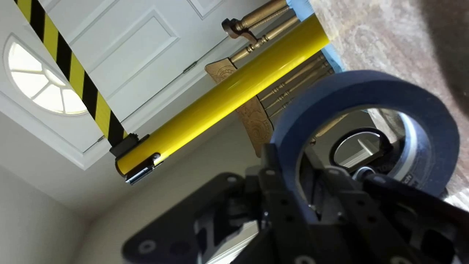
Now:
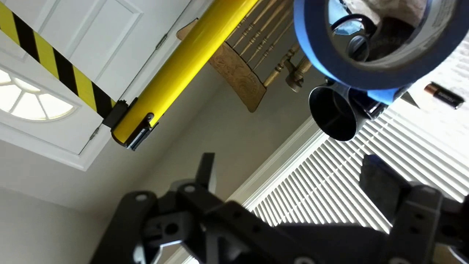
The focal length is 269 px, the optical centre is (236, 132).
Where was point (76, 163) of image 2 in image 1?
[78, 160]
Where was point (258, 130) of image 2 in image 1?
hidden
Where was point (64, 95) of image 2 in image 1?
hidden
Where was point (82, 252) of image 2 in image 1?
[57, 251]
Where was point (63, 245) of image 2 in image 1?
[41, 239]
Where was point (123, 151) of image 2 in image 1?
hidden
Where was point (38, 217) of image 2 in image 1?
[26, 204]
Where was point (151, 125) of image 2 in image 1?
[155, 164]
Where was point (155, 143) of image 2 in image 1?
hidden
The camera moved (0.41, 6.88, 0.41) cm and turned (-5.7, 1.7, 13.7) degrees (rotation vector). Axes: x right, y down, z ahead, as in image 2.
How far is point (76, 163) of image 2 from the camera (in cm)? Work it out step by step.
In image 1: (78, 160)
Lens distortion: small
With the camera's turn undone = (78, 160) rotated by (5.7, -1.7, -13.7) degrees = (77, 171)
Shift in y = 171 - 163 = 8 px, too small to triangulate
Depth ≈ 205.0 cm
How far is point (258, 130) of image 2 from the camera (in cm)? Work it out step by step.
In image 1: hidden, so can't triangulate
Depth ≈ 145.2 cm
